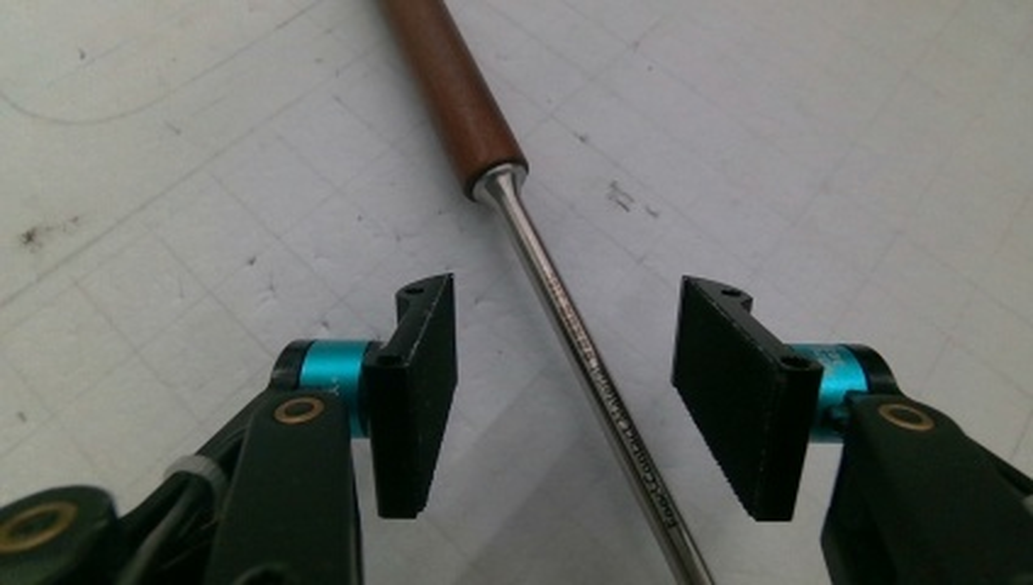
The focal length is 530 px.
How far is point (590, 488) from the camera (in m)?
0.114
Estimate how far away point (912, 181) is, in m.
0.154
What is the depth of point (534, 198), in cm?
14.0
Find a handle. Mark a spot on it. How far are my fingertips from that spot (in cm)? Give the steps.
Where the fingertips would meet: pixel (564, 322), depth ≈ 11.2 cm
Handle: pixel (456, 93), depth ≈ 12.9 cm
Forward = object depth - fingertip depth = 12.9 - 11.2 = 1.7 cm
Right of the fingertips ≈ -2.5 cm
Down from the fingertips ≈ -5.5 cm
Straight-line distance = √(forward² + right² + down²) = √(1.7² + (-2.5)² + (-5.5)²) = 6.3 cm
